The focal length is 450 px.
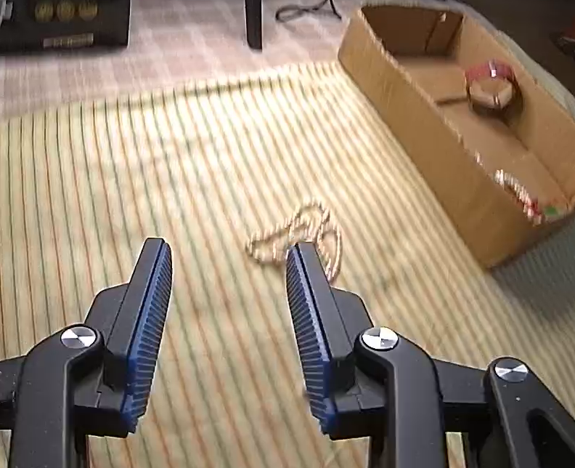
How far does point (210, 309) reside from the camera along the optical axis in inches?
10.04

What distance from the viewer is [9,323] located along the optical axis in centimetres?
21.1

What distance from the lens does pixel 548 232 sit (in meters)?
0.312

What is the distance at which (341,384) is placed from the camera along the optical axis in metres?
0.079

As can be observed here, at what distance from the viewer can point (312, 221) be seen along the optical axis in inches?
12.04

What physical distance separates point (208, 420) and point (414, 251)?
0.180 metres

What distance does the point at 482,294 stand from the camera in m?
0.307

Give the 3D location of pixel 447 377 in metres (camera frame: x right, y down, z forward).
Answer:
(0.030, 0.028, 0.078)

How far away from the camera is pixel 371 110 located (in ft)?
1.277

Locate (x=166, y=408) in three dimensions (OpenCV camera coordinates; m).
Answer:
(-0.059, 0.094, 0.217)

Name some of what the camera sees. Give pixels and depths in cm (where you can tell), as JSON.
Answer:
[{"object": "open cardboard box", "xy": [413, 110], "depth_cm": 33.4}, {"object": "small bead necklace", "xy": [295, 235]}, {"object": "red bracelet", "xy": [489, 84]}]

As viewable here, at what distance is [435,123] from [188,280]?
0.677ft

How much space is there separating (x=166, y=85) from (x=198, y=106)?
38 mm

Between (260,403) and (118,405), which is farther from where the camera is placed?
(260,403)

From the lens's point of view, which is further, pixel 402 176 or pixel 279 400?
pixel 402 176

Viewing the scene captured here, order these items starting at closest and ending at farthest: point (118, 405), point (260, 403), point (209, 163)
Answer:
1. point (118, 405)
2. point (260, 403)
3. point (209, 163)

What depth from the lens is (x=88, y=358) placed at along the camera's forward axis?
0.076 metres

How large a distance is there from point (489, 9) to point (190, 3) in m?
1.589
